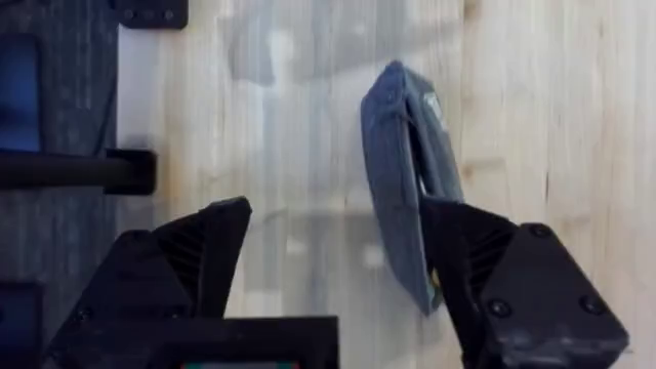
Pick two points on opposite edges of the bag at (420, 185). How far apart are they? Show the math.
Actual span: about 8.2 cm
Opposite edges: (372, 197), (457, 177)
Span in the image = sqrt((457 - 372)^2 + (197 - 177)^2) = 87 px
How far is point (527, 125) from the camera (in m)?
0.391
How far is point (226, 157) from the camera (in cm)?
38.8
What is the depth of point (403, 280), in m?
0.349
